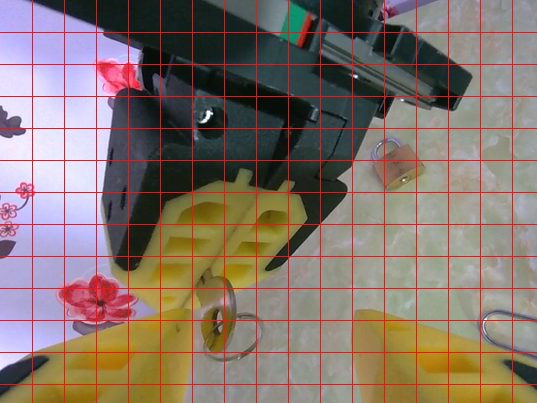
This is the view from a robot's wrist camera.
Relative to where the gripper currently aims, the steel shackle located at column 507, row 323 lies 19.2 cm to the right and 14.5 cm down.
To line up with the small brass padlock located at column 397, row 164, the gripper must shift right.
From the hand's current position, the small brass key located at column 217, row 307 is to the left.
